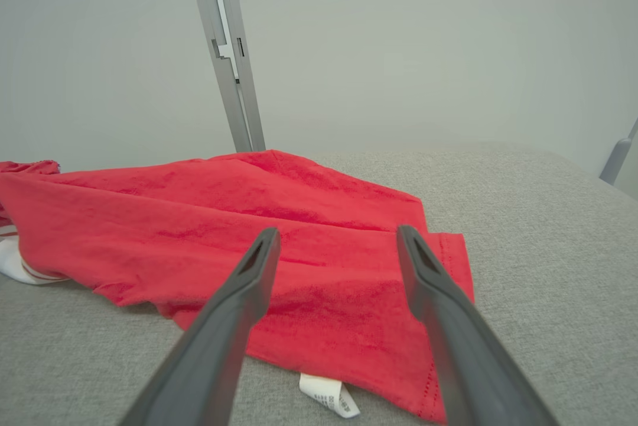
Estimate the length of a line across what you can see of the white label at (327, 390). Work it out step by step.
True size ~ 3.5 cm
Opposite edges: (301, 374), (358, 410)
Size in pixels = sqrt((358 - 301)**2 + (410 - 374)**2) = 67 px
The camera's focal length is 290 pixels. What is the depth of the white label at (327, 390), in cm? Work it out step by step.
Depth = focal length * true size / size in pixels = 290 * 3.5 / 67 = 15.1 cm
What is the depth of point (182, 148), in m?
0.721
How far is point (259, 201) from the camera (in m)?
0.276
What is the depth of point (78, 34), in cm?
57.6
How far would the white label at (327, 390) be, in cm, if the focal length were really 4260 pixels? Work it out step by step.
Depth = focal length * true size / size in pixels = 4260 * 3.5 / 67 = 222.5 cm
